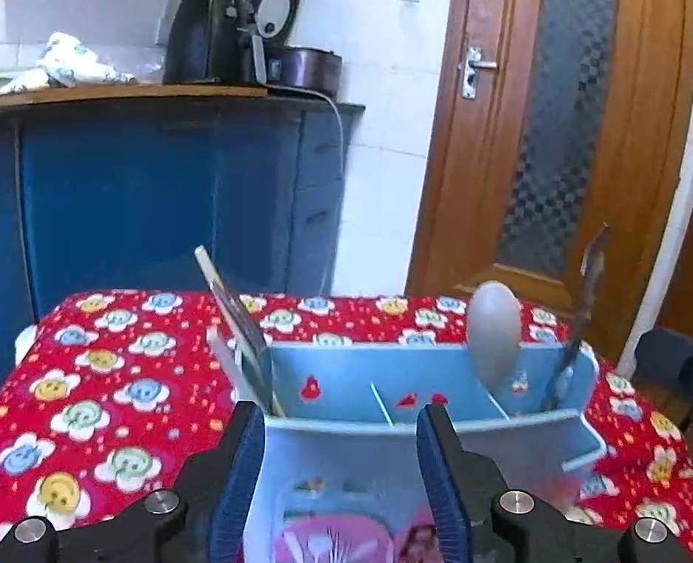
Say the depth of the spot at pixel [226, 475].
A: 8.6 centimeters
B: 12.8 centimeters
A: 8.6 centimeters

what depth is the spot at pixel [320, 292] at
A: 170.8 centimeters
B: 118.5 centimeters
A: 170.8 centimeters

Give me the depth of the spot at pixel [176, 378].
A: 33.1 centimeters
B: 60.6 centimeters
C: 18.0 centimeters
D: 9.8 centimeters
A: 33.1 centimeters

Is the spot at pixel [472, 32] less than 300 centimeters out from the lens?
A: Yes
B: No
A: Yes

